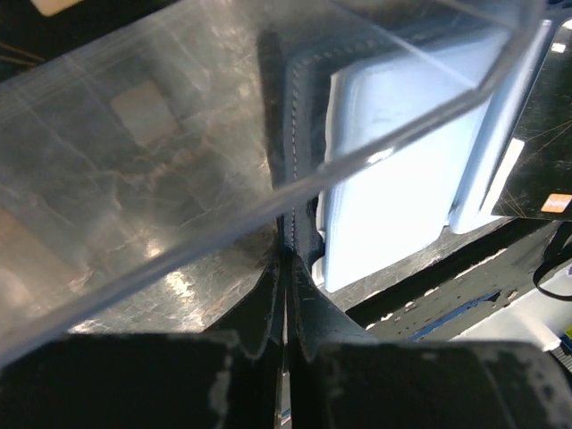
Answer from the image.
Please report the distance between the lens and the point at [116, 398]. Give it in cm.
3.0 cm.
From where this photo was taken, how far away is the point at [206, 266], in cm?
13.5 cm.
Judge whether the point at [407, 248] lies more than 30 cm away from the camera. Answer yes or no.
No.
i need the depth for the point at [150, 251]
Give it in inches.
4.7 in.
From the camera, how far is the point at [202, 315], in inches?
6.0 in.
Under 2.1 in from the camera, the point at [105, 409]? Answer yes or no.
Yes.
